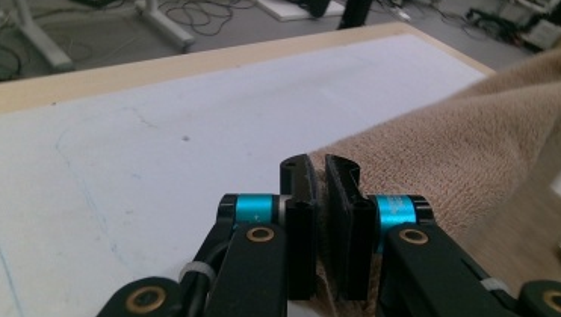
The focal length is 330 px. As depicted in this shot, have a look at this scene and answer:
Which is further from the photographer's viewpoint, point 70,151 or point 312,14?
point 312,14

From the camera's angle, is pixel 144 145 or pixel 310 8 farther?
pixel 310 8

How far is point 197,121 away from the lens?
0.319 meters

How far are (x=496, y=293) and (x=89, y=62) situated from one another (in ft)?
5.559

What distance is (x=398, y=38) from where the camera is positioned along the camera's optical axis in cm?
61.3

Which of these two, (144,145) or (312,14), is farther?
(312,14)

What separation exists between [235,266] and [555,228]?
33.6cm

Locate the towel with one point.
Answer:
(463,145)

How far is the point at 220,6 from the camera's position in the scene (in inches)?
81.44

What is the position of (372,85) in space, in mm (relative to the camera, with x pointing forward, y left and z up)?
(449, -126, 100)

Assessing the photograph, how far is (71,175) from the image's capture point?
0.244 meters

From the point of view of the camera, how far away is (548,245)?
0.877 ft

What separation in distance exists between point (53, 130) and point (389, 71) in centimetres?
42.8

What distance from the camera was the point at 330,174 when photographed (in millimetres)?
98

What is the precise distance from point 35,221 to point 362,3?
1.334 m

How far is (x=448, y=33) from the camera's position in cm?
252.3

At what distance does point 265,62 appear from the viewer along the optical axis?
0.435 metres

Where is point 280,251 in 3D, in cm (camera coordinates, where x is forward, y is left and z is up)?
(6.5, 0.0, -1.9)
